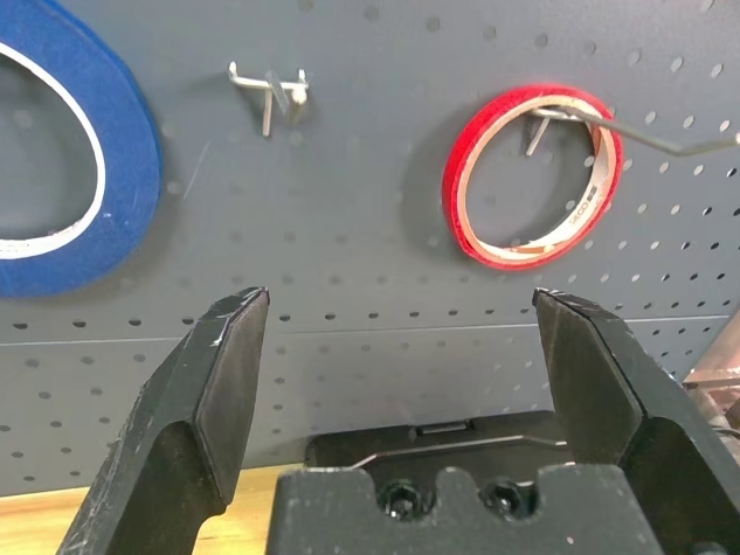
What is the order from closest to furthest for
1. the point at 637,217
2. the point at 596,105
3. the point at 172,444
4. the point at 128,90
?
the point at 172,444
the point at 128,90
the point at 596,105
the point at 637,217

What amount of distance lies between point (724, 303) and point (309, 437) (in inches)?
11.70

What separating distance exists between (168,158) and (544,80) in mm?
162

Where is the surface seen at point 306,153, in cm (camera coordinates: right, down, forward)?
(-2.7, -5.3, 19.6)

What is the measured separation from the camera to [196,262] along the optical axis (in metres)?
0.211

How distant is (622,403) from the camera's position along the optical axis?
83 millimetres

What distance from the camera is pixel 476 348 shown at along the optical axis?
0.938 ft

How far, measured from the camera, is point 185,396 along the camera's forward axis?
0.261 feet

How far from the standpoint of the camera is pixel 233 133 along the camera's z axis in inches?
7.26

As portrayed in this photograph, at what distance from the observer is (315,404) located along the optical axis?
280mm

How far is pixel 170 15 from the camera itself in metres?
0.158

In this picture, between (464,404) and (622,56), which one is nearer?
(622,56)

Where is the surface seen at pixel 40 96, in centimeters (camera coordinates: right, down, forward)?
(-11.6, -6.4, 16.0)

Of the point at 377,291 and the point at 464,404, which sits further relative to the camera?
the point at 464,404

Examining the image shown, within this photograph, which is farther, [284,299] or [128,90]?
[284,299]

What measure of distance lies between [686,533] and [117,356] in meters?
0.236

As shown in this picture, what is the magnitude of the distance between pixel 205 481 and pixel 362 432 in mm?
231

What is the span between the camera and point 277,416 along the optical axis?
27.7 centimetres

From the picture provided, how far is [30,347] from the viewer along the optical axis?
0.215 meters

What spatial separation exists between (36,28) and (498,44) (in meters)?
0.166

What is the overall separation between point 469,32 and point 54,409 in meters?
0.270

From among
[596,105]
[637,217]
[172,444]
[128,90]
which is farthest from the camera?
[637,217]

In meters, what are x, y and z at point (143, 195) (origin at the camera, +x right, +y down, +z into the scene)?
(-0.089, -0.032, 0.179)
